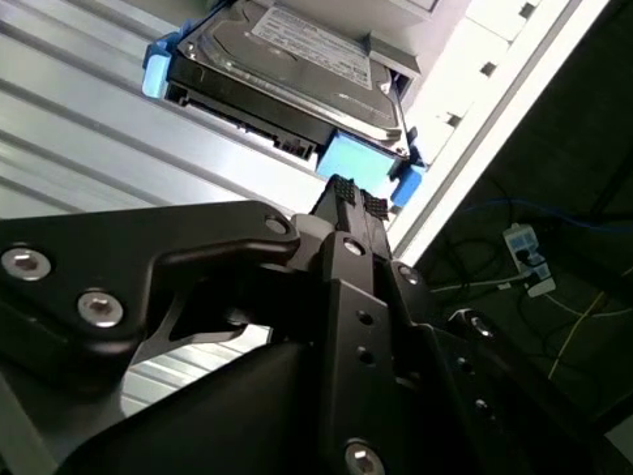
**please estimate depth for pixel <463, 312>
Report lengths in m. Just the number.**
0.12

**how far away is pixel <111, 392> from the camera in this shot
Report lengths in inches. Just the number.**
3

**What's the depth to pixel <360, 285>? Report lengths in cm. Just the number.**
11

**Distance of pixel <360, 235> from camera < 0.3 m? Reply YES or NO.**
YES

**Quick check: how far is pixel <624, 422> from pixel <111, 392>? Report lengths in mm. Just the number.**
1935

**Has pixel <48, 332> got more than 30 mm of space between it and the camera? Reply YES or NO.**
YES

